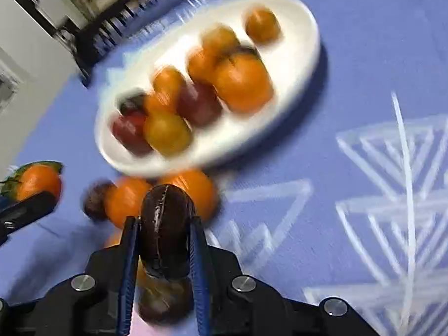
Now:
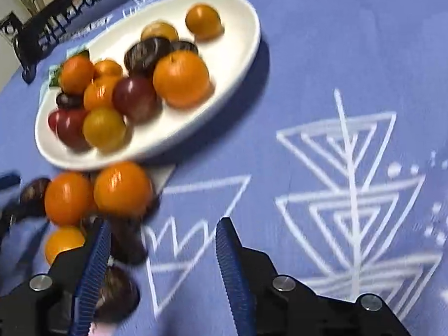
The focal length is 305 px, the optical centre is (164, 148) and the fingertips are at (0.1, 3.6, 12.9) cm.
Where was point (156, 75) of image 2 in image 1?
[217, 80]
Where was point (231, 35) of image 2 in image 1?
[290, 39]
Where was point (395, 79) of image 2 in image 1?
out of view
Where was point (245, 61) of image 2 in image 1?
[305, 65]
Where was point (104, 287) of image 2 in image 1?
[163, 291]
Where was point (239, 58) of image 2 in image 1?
[299, 62]
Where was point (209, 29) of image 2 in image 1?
[267, 33]
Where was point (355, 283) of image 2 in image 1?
[408, 294]
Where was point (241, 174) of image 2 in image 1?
[301, 179]
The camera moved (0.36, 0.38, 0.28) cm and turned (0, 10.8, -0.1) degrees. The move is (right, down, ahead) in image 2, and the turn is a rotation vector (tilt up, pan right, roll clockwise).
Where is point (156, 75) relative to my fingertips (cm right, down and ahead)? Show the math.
Match in image 1: (217, 80)
Lens distortion: small
Corrected for the turn = (217, 80) rotated by (0, -10.8, 0.1) degrees = (159, 81)
Disparity in y = 81 - 75 = 6 px, too small to triangulate
Estimated depth: about 24.6 cm
Right of the camera = (x - centre x) * depth / focal length = (156 - 164) * 24.6 / 305 = -0.6 cm
Down from the camera = (y - centre y) * depth / focal length = (75 - 148) * 24.6 / 305 = -5.9 cm
Offset = (right, down, depth) - fingertips = (-0.6, -5.9, 24.6) - (0.1, 3.6, 12.9) = (-0.7, -9.5, 11.7) cm
Would the fingertips close on that exact spot? no
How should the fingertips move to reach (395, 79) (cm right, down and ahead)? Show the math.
Match in image 1: out of view, so can't triangulate
Estimated depth: about 17.0 cm
Right of the camera: about 16.8 cm
Down from the camera: about -5.0 cm
Offset = (right, down, depth) - fingertips = (16.8, -5.0, 17.0) - (0.1, 3.6, 12.9) = (16.7, -8.6, 4.1) cm
Would the fingertips close on that exact spot? no
